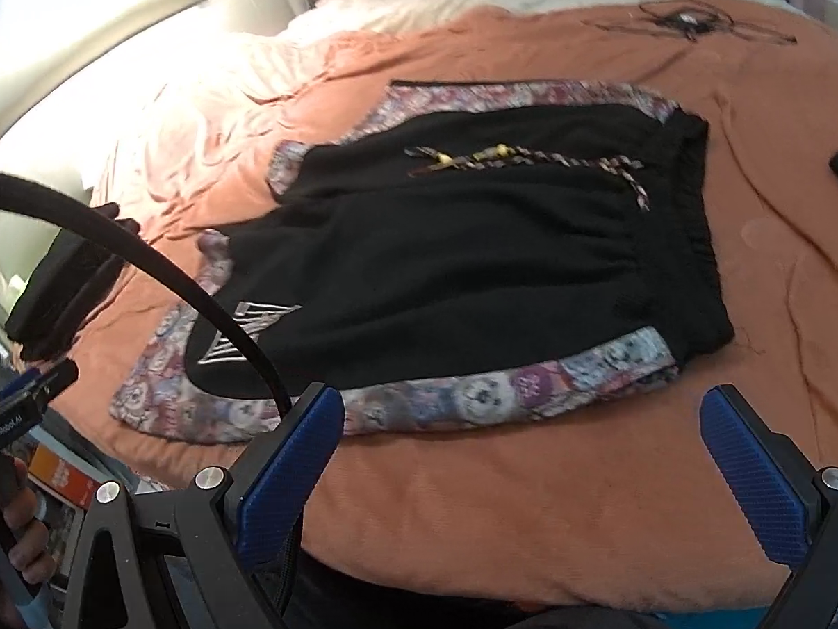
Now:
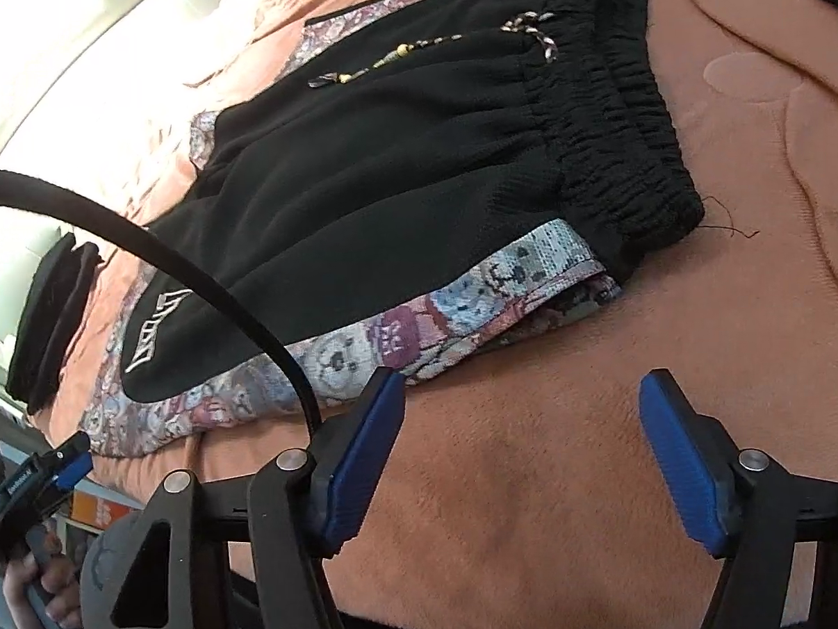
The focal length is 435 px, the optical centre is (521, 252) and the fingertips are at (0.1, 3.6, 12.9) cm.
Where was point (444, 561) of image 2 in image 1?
[551, 537]
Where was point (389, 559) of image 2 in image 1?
[504, 537]
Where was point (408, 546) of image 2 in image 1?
[521, 527]
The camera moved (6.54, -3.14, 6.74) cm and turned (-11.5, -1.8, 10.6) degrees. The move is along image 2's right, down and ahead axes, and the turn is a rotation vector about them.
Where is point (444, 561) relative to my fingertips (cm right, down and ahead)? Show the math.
Match in image 1: (551, 537)
Lens distortion: too large to triangulate
Depth ≈ 13.1 cm
Right of the camera ≈ -2.9 cm
Down from the camera ≈ 11.6 cm
From the fingertips = (right, down, depth) - fingertips = (-2.9, 11.6, 13.1) - (0.1, 3.6, 12.9) = (-3.0, 8.0, 0.2) cm
Would the fingertips close on that exact spot? no
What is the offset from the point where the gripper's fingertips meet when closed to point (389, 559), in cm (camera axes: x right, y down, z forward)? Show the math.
Match in image 1: (504, 537)
Lens distortion: too large to triangulate
Depth ≈ 13.8 cm
Right of the camera ≈ -5.4 cm
Down from the camera ≈ 12.5 cm
From the fingertips = (right, down, depth) - fingertips = (-5.4, 12.5, 13.8) - (0.1, 3.6, 12.9) = (-5.5, 8.9, 0.9) cm
Would the fingertips close on that exact spot? no
